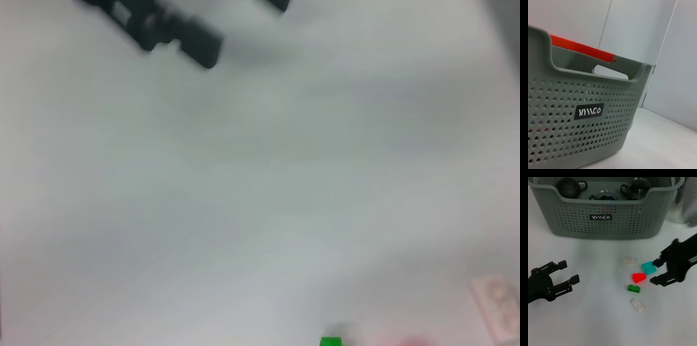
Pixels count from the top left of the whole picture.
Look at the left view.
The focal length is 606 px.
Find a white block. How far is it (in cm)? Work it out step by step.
Position in the image: (502, 307)
Edge pixels: (481, 317), (519, 300)
Apparent span = √((519 - 481)² + (317 - 300)²) = 42 px
Physical span ≈ 2.0 cm
Depth = focal length × physical span / apparent span = 606 × 2.0 / 42 = 28.9 cm
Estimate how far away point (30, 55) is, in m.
0.415
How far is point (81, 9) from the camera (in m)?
0.431
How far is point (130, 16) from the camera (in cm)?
28.2
